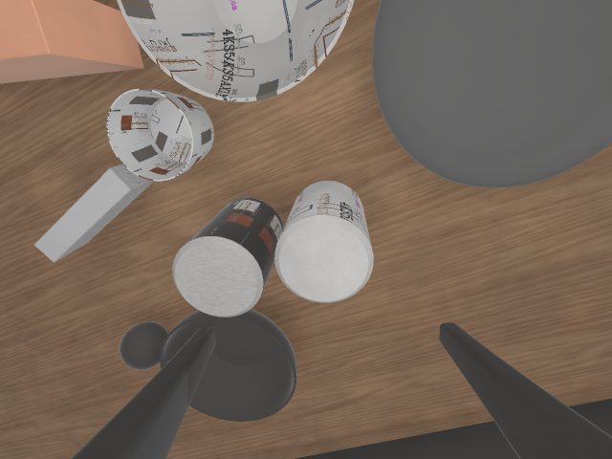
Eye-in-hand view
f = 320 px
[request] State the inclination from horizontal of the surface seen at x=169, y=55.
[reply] 65°
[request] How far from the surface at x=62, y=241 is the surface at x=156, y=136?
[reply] 14.4 centimeters
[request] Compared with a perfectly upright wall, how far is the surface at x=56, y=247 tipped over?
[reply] 90°
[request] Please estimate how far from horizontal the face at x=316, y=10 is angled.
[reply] 51°
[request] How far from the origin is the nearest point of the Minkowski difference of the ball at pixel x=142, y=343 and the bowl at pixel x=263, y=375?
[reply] 0.9 centimeters
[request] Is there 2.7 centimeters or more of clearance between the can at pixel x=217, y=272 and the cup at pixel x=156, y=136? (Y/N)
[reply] Y
